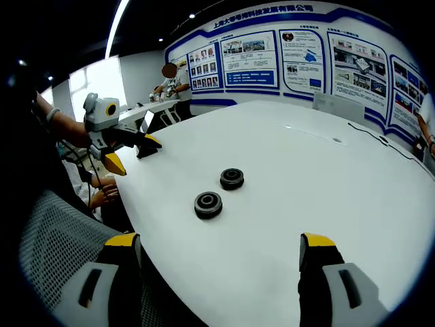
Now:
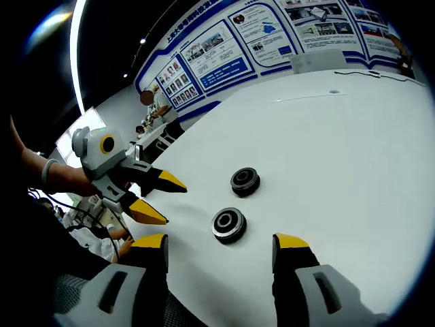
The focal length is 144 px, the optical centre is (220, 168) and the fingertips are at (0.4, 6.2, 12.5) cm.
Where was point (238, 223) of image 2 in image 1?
[216, 205]
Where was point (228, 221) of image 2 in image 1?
[209, 201]
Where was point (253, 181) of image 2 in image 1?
[238, 180]
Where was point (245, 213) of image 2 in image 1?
[223, 201]
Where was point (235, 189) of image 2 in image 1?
[222, 181]
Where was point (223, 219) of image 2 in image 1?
[206, 198]
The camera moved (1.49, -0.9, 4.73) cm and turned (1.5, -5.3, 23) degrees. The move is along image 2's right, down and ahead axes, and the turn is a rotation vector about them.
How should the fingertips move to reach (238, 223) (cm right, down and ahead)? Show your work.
Same point in image 1: (216, 205)
Lens distortion: too large to triangulate
Depth by eye ≈ 15.1 cm
Right of the camera ≈ 2.0 cm
Down from the camera ≈ 6.1 cm
From the fingertips = (right, down, depth) - fingertips = (2.0, 6.1, 15.1) - (0.4, 6.2, 12.5) = (1.6, -0.1, 2.6) cm
Between the fingers? no
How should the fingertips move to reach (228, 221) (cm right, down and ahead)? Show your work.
Same point in image 1: (209, 201)
Lens distortion: too large to triangulate
Depth by eye ≈ 16.0 cm
Right of the camera ≈ 0.9 cm
Down from the camera ≈ 6.2 cm
From the fingertips = (right, down, depth) - fingertips = (0.9, 6.2, 16.0) - (0.4, 6.2, 12.5) = (0.5, 0.0, 3.5) cm
Between the fingers? no
